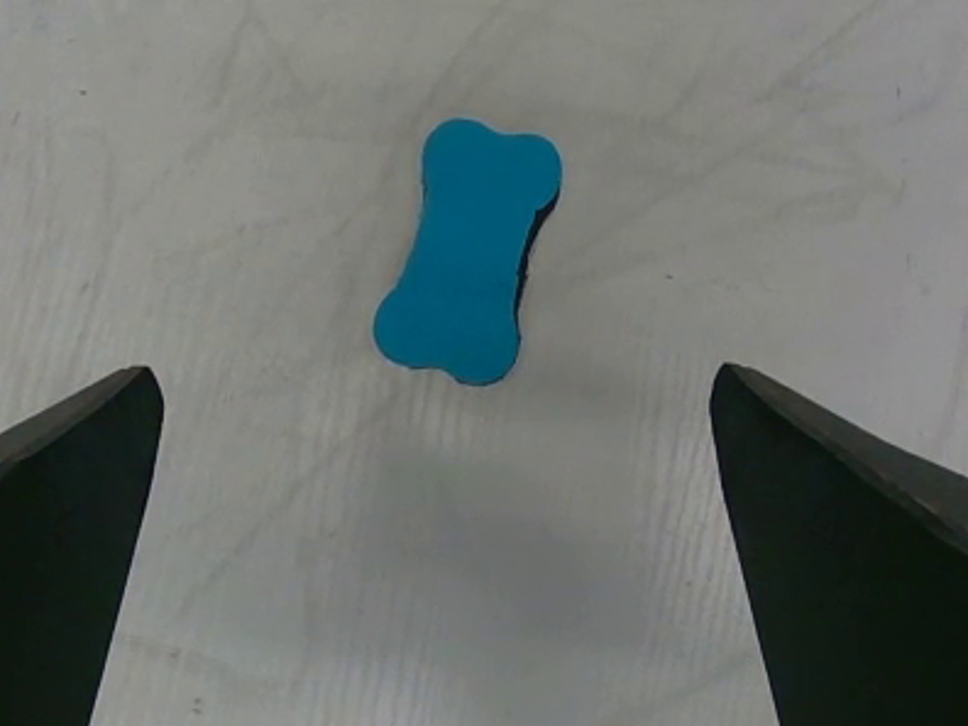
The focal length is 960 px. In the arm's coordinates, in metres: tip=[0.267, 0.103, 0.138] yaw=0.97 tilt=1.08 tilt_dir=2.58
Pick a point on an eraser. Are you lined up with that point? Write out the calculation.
Eraser: pixel (468, 250)
Where the gripper would land if lowered vertically: (475, 429)
Offset right in the image ≈ -0.001 m
Offset up in the image ≈ 0.049 m
Image right, in the arm's axes = (cos(yaw), sin(yaw)) = (cos(0.97), sin(0.97)) = (0.565, 0.825)
Image up, in the arm's axes = (-sin(yaw), cos(yaw)) = (-0.825, 0.565)
Move = offset right × image right + offset up × image up = -0.001 × (0.565, 0.825) + 0.049 × (-0.825, 0.565) = (-0.041, 0.027) m
Target = tip + move = (0.267, 0.103) + (-0.041, 0.027) = (0.226, 0.130) m
Length of the move = √((-0.041)² + 0.027²) = 0.049 m
Lined up (within 0.02 m)? 0.049 ≥ 0.02, so no
